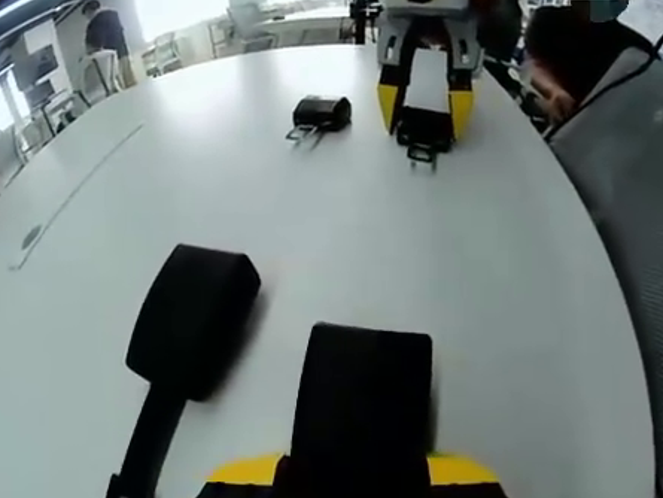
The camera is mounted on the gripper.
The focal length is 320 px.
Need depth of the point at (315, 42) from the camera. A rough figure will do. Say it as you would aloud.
two hundred four centimetres
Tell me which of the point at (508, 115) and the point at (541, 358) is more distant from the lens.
the point at (508, 115)
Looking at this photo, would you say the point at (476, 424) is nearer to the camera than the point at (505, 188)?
yes
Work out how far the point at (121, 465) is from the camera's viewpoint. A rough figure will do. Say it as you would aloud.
eleven centimetres
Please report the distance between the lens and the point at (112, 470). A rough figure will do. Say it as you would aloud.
ten centimetres
